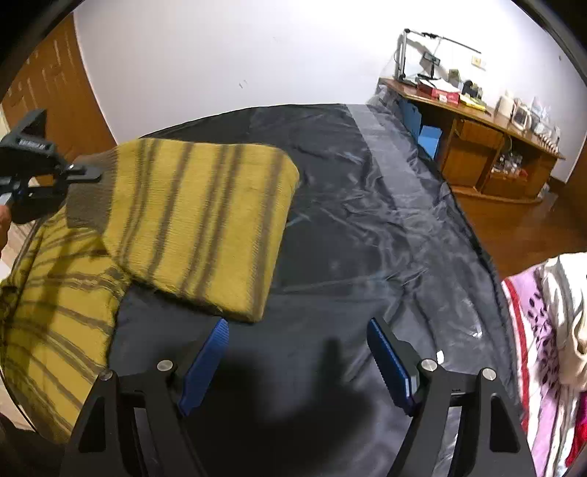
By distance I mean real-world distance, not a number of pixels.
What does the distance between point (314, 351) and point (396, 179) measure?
8.41 inches

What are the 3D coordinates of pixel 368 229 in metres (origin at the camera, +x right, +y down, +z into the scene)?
(0.065, -0.025, 0.203)

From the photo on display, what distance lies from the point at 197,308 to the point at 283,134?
287 millimetres

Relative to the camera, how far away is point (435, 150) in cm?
106.6

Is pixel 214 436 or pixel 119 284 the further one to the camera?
pixel 119 284

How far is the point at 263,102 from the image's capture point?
3.928ft

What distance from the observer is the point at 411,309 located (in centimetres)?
15.7

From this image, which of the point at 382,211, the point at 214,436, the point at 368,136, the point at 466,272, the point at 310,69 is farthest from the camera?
the point at 310,69

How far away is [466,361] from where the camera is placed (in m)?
0.125

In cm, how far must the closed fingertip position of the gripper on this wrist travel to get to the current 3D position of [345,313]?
4.6

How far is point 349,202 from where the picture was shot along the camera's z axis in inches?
8.83

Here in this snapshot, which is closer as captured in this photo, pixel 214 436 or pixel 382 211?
pixel 214 436

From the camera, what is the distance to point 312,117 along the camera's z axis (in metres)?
0.355

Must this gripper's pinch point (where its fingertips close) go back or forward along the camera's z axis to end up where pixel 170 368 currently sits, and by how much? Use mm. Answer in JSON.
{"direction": "back", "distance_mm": 64}

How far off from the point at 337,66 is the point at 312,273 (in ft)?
4.729

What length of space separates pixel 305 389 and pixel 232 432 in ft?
0.203

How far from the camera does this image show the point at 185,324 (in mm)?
162

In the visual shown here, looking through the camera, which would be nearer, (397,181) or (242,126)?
(397,181)

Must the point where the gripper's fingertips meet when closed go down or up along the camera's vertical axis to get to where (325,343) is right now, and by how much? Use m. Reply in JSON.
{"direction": "down", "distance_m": 0.025}

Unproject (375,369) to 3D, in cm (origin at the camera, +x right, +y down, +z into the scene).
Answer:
(5.3, 7.9, 13.6)

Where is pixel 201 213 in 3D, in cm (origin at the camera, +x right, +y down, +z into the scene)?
(-7.8, -3.4, 16.4)

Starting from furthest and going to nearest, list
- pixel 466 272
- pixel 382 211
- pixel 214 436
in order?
1. pixel 382 211
2. pixel 466 272
3. pixel 214 436

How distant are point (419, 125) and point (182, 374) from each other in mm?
1372

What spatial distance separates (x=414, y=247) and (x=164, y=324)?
0.233 meters

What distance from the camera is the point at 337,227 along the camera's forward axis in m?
0.207

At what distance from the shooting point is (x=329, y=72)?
1.034m

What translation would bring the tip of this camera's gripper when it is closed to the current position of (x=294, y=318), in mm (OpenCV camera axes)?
(-5, 9, 33)
